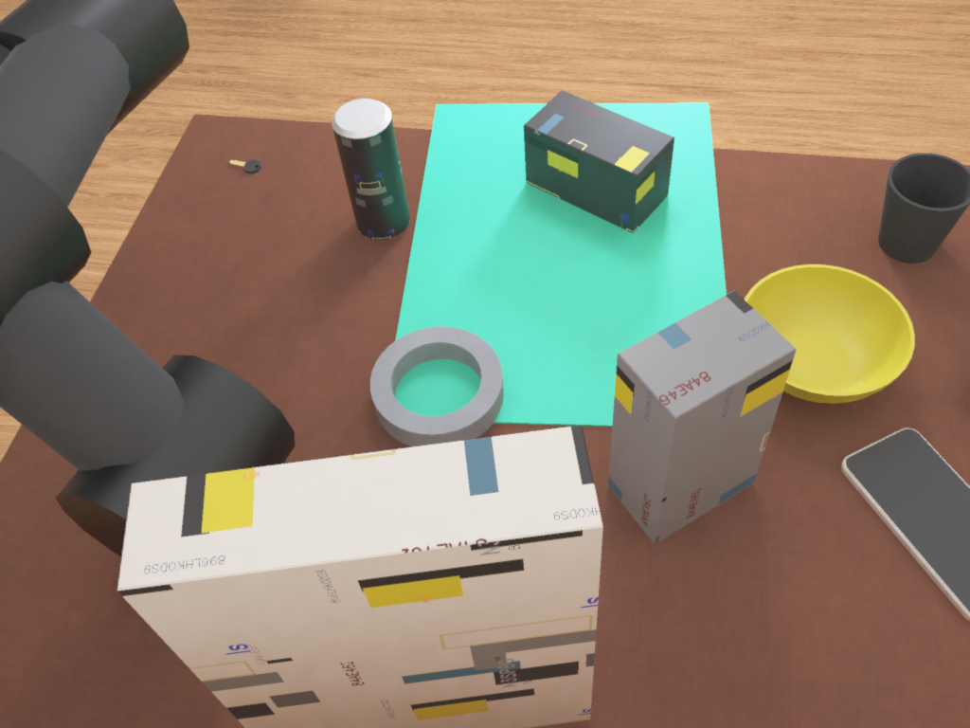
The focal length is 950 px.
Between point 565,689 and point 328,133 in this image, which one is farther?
point 328,133

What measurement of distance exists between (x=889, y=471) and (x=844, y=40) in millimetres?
1601

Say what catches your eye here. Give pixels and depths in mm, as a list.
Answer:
- bowl [835, 331]: 815 mm

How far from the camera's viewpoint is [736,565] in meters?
0.70

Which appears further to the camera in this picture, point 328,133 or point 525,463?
point 328,133

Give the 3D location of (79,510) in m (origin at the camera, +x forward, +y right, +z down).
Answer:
(0.611, -0.262, 0.094)

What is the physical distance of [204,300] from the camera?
894mm

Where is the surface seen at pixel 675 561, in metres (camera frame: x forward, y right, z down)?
(0.704, 0.142, 0.147)

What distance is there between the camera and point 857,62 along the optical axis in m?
2.00

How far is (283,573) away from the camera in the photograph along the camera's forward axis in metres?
0.42

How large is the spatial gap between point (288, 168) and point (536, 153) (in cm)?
27.1

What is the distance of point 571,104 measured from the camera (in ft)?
2.98

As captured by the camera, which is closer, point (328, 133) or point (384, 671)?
point (384, 671)

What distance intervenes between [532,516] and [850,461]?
0.41m

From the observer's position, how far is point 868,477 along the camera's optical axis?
0.72 metres

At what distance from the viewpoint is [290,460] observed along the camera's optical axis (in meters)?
0.78

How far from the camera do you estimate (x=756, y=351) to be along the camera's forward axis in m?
0.60

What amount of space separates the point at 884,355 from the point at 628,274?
23.1 centimetres
